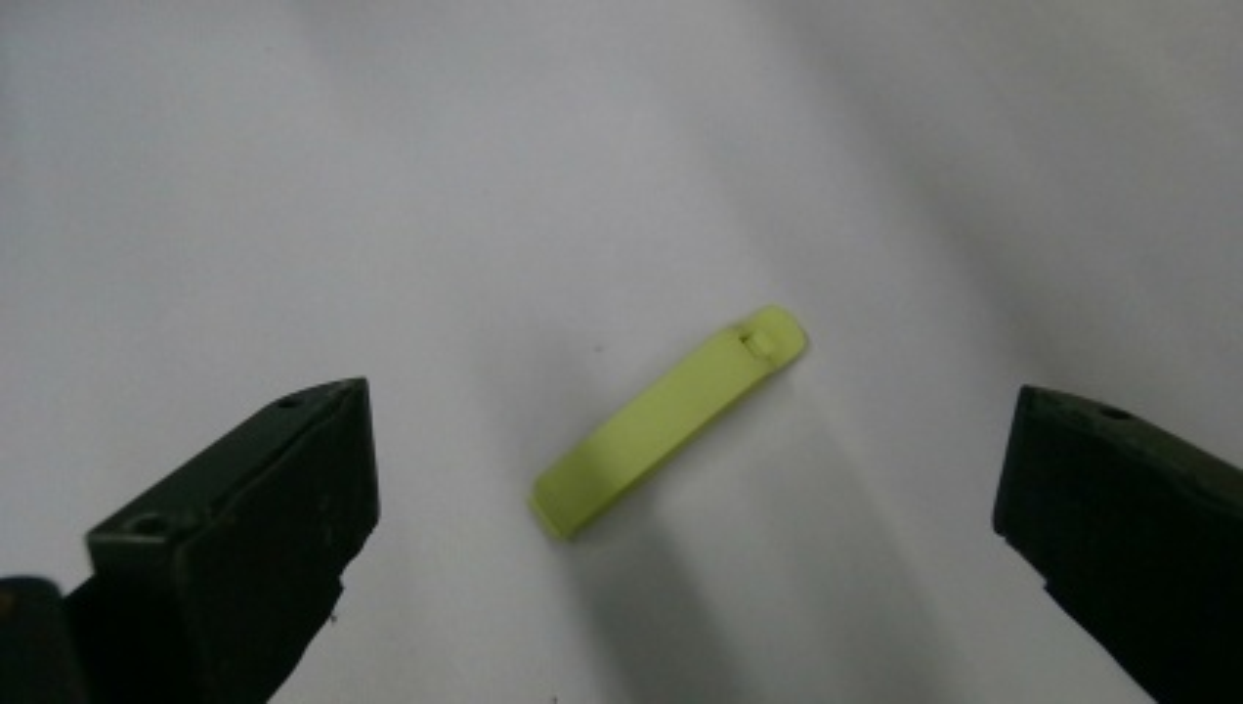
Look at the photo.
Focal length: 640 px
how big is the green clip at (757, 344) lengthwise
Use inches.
2.7 inches
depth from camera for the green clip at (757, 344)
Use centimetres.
13.8 centimetres
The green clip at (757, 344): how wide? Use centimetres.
1.3 centimetres
